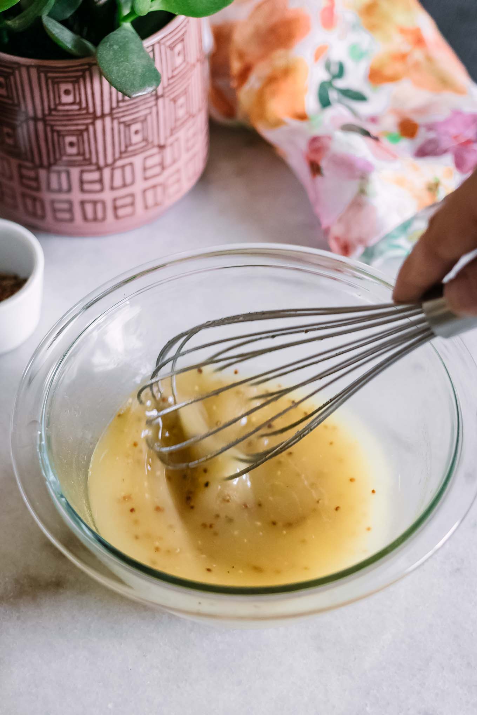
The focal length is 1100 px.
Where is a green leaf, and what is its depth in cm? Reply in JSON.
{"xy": [127, 63], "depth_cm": 55.5}
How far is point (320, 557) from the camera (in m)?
0.544
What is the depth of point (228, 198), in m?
0.725
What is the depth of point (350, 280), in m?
0.603
